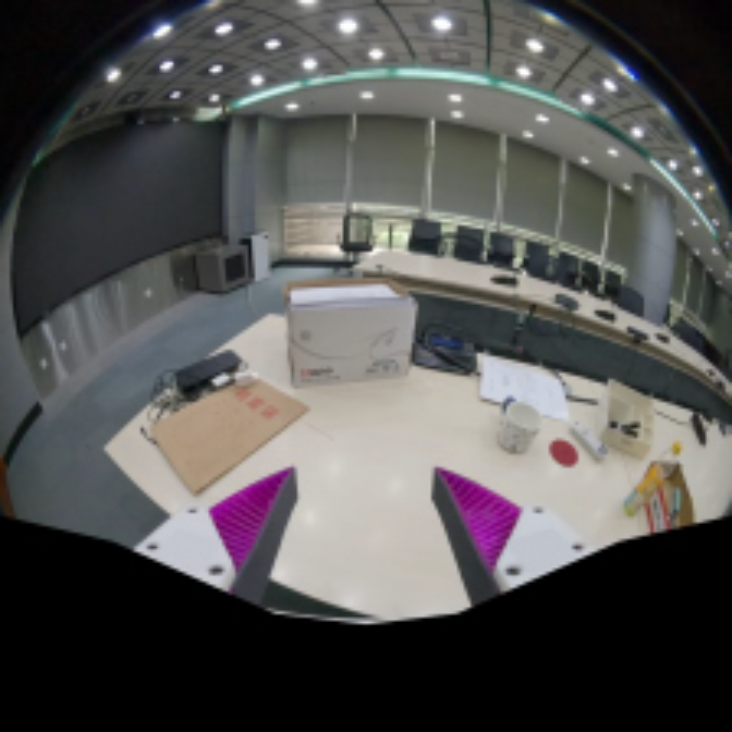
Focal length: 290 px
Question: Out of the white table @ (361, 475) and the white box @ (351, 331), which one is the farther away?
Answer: I'd go with the white box.

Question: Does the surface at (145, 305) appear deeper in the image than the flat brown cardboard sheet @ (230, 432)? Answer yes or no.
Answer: Yes.

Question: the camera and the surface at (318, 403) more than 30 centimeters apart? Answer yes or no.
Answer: Yes.

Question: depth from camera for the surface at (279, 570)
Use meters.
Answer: The depth is 0.337 meters.

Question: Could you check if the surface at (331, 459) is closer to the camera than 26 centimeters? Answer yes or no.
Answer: No.

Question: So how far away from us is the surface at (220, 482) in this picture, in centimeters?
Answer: 46.6 centimeters or so.

